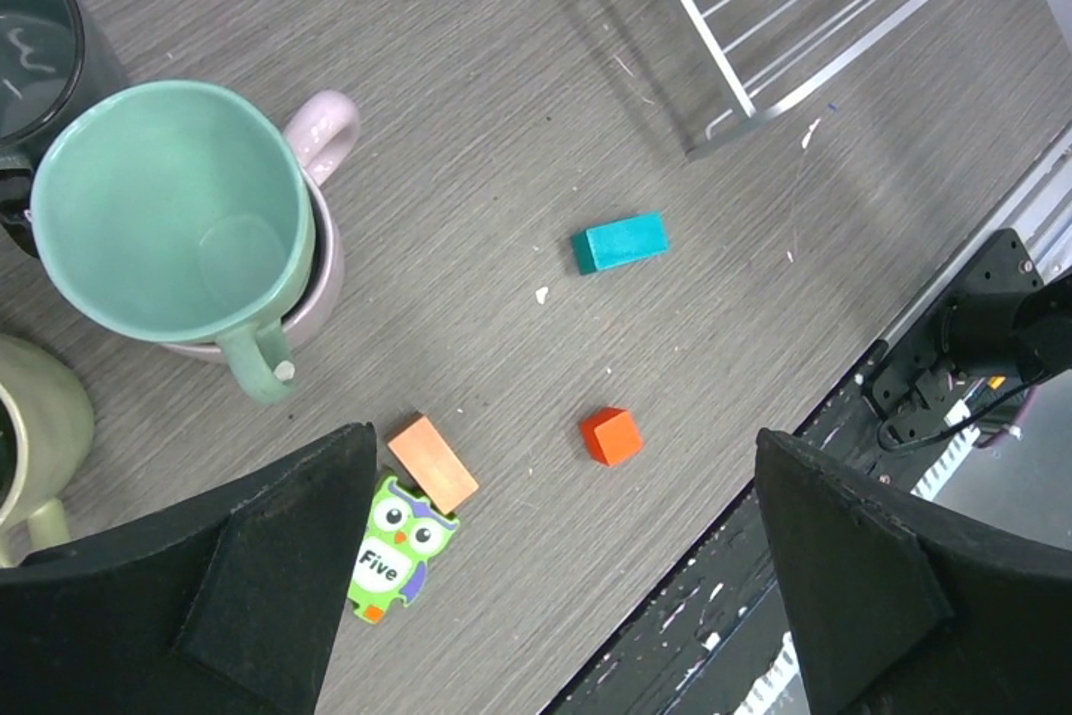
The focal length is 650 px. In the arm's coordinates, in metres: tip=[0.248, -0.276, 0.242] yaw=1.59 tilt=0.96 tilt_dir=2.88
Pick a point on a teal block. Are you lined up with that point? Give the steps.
Teal block: pixel (620, 242)
Spot straight below the gripper: (421, 404)
Error right in the picture ≈ 0.108 m
Error up in the picture ≈ 0.094 m
Picture right, in the arm's axes = (cos(yaw), sin(yaw)) = (cos(1.59), sin(1.59)) = (-0.019, 1.000)
Picture up, in the arm's axes = (-sin(yaw), cos(yaw)) = (-1.000, -0.019)
Move = error right × picture right + error up × picture up = 0.108 × (-0.019, 1.000) + 0.094 × (-1.000, -0.019) = (-0.096, 0.106) m
New position = tip + move = (0.248, -0.276) + (-0.096, 0.106) = (0.152, -0.170) m
Distance to move = √((-0.096)² + 0.106²) = 0.143 m
Lined up (within 0.02 m)? 0.143 ≥ 0.02, so no
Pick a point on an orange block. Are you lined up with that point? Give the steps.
Orange block: pixel (612, 435)
Spot straight below the gripper: (421, 404)
Error right in the picture ≈ 0.107 m
Error up in the picture ≈ -0.019 m
Picture right, in the arm's axes = (cos(yaw), sin(yaw)) = (cos(1.59), sin(1.59)) = (-0.019, 1.000)
Picture up, in the arm's axes = (-sin(yaw), cos(yaw)) = (-1.000, -0.019)
Move = error right × picture right + error up × picture up = 0.107 × (-0.019, 1.000) + (-0.019) × (-1.000, -0.019) = (0.017, 0.107) m
New position = tip + move = (0.248, -0.276) + (0.017, 0.107) = (0.265, -0.169) m
Distance to move = √(0.017² + 0.107²) = 0.108 m
Lined up (within 0.02 m)? 0.108 ≥ 0.02, so no
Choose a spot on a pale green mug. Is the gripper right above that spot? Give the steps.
Pale green mug: pixel (173, 224)
Spot straight below the gripper: (421, 404)
Error right in the picture ≈ -0.109 m
Error up in the picture ≈ 0.075 m
Picture right, in the arm's axes = (cos(yaw), sin(yaw)) = (cos(1.59), sin(1.59)) = (-0.019, 1.000)
Picture up, in the arm's axes = (-sin(yaw), cos(yaw)) = (-1.000, -0.019)
Move = error right × picture right + error up × picture up = -0.109 × (-0.019, 1.000) + 0.075 × (-1.000, -0.019) = (-0.073, -0.110) m
New position = tip + move = (0.248, -0.276) + (-0.073, -0.110) = (0.175, -0.386) m
Distance to move = √((-0.073)² + (-0.110)²) = 0.132 m
Lined up (within 0.02 m)? 0.132 ≥ 0.02, so no
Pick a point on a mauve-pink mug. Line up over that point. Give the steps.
Mauve-pink mug: pixel (322, 130)
Spot straight below the gripper: (421, 404)
Error right in the picture ≈ -0.054 m
Error up in the picture ≈ 0.117 m
Picture right, in the arm's axes = (cos(yaw), sin(yaw)) = (cos(1.59), sin(1.59)) = (-0.019, 1.000)
Picture up, in the arm's axes = (-sin(yaw), cos(yaw)) = (-1.000, -0.019)
Move = error right × picture right + error up × picture up = -0.054 × (-0.019, 1.000) + 0.117 × (-1.000, -0.019) = (-0.116, -0.056) m
New position = tip + move = (0.248, -0.276) + (-0.116, -0.056) = (0.132, -0.332) m
Distance to move = √((-0.116)² + (-0.056)²) = 0.129 m
Lined up before the move (within 0.02 m)? 0.129 ≥ 0.02, so no
